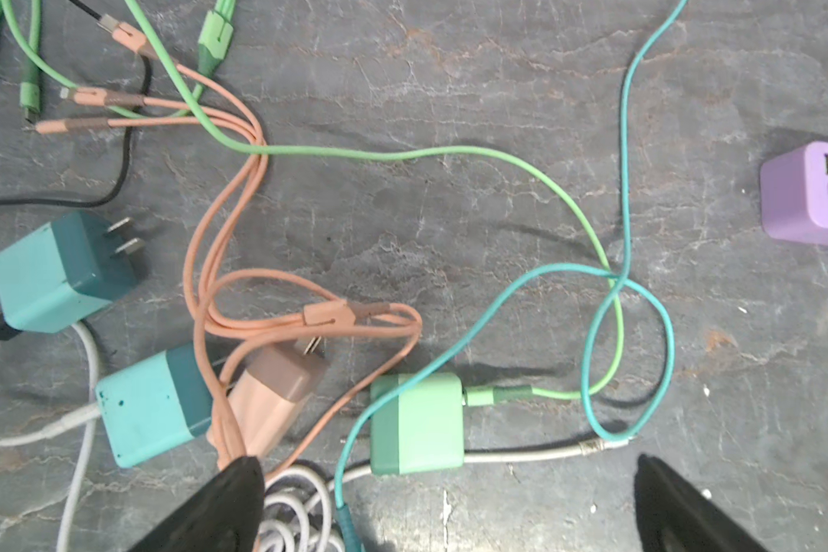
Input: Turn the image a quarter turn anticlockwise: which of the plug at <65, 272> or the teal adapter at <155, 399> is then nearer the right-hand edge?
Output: the teal adapter
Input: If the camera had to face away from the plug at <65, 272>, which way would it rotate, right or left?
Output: right
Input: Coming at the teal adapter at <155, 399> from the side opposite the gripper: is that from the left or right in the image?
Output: left
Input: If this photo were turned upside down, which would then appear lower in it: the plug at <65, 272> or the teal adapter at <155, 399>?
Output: the plug
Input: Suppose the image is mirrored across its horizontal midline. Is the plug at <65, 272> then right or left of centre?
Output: left
